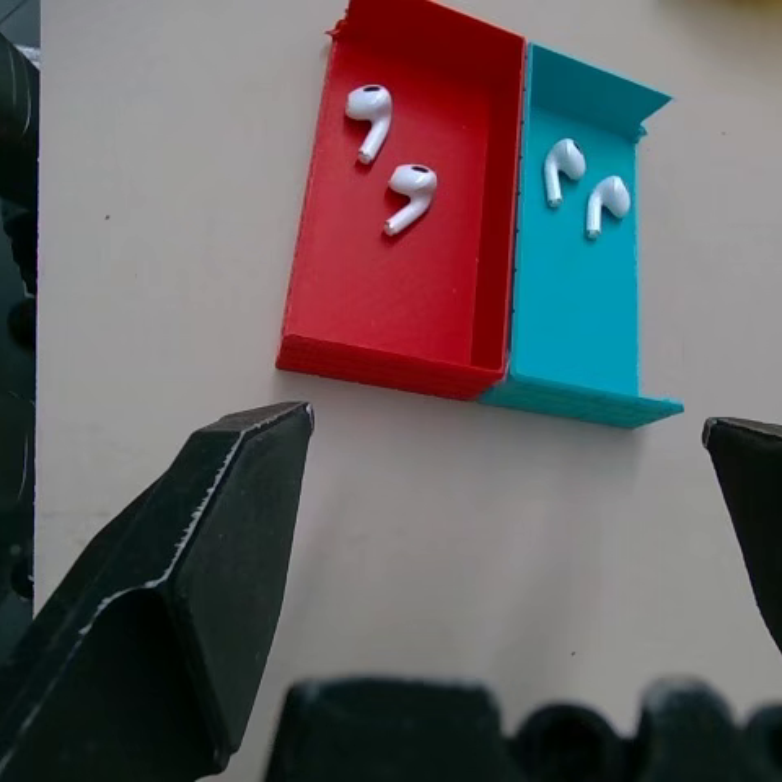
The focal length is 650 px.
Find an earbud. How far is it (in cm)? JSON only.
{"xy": [369, 105], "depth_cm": 24.9}
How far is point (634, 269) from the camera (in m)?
0.290
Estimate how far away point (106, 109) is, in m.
0.227
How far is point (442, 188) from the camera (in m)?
0.265
